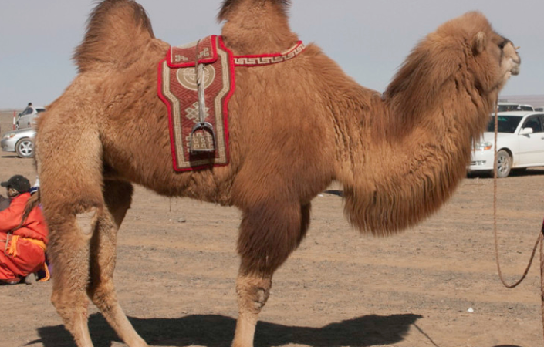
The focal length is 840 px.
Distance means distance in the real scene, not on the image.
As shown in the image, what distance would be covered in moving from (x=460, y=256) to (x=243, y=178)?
557cm

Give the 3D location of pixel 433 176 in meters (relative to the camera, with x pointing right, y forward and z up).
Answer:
(1.15, 5.96, -0.02)

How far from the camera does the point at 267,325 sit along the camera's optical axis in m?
7.80

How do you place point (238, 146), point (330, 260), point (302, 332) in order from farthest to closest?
point (330, 260) → point (302, 332) → point (238, 146)

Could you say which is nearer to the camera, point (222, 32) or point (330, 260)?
point (222, 32)

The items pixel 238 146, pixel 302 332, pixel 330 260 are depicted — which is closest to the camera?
pixel 238 146

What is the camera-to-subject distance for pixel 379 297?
28.9 feet

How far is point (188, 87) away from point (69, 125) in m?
1.00

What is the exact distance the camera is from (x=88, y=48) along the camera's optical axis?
22.4 ft

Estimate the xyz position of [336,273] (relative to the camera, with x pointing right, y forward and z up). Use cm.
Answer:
(77, 1010, -120)

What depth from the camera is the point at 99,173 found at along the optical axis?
6.49 m

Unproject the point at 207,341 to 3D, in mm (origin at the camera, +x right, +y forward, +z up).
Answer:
(-559, 7415, -1476)

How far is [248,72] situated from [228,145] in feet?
1.91

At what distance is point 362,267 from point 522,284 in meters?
2.09

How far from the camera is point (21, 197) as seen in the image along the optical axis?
404 inches

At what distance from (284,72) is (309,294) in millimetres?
3472

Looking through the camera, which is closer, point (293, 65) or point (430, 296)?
point (293, 65)

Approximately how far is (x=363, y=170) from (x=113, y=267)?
2.29 m

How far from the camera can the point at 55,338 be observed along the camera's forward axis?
307 inches

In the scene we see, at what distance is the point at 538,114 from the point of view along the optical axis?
23421 mm

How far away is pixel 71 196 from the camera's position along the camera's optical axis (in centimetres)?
634

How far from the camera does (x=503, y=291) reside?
28.8 feet
